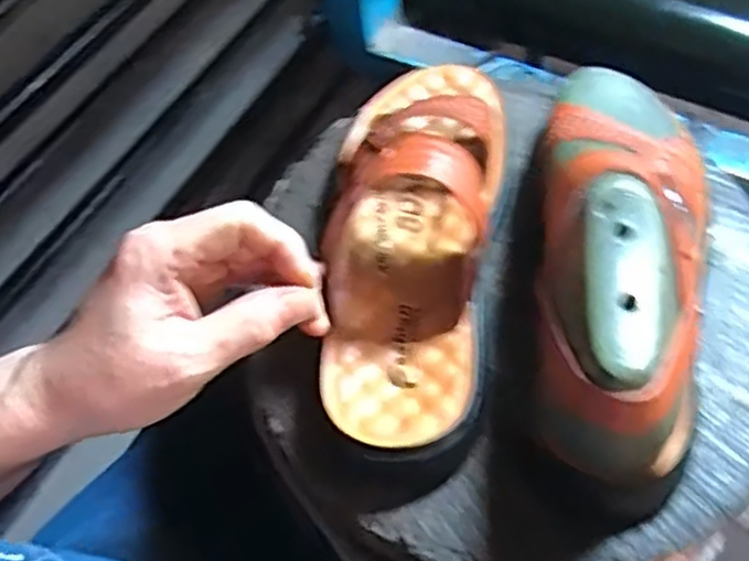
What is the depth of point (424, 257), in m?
0.390
